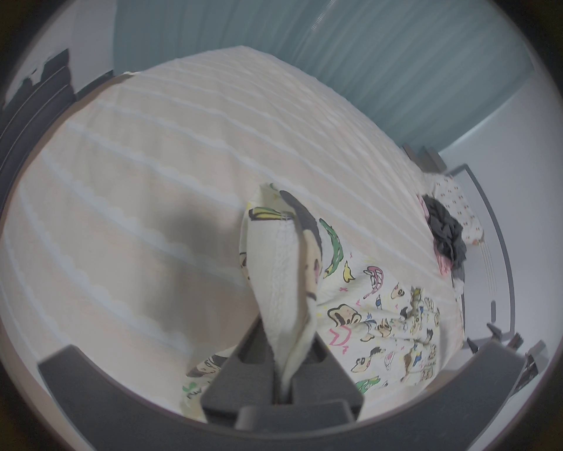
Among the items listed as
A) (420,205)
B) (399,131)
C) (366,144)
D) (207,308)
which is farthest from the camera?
(399,131)

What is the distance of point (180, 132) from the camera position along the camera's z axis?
0.178 meters

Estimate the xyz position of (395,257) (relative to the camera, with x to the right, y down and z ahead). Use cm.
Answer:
(26.0, 7.1, 29.1)

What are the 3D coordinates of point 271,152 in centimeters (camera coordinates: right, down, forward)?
(-1.5, -12.3, 23.9)

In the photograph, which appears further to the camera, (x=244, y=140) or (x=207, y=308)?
(x=244, y=140)

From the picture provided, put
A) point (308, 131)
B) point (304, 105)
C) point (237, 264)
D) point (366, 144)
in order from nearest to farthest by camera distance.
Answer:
point (237, 264) < point (308, 131) < point (304, 105) < point (366, 144)

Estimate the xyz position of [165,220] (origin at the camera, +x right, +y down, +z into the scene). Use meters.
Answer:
(-0.119, -0.005, 0.134)

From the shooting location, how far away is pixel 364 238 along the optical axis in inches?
10.25

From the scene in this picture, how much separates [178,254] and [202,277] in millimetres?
32

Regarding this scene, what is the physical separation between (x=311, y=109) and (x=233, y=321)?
1.775 feet

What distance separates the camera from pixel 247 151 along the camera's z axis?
0.712 feet

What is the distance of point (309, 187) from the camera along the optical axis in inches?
9.58

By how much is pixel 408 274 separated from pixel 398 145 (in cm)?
158.9

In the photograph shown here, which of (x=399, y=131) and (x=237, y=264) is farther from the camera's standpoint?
(x=399, y=131)

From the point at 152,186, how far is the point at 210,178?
0.229ft

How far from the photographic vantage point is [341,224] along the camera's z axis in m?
0.244

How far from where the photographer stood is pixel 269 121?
27.5cm

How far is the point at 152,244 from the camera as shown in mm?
120

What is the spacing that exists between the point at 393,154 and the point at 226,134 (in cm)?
90.0

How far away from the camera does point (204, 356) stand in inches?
4.06

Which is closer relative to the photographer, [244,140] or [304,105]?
[244,140]

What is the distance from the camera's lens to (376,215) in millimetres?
312

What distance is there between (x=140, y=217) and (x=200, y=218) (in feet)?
0.217
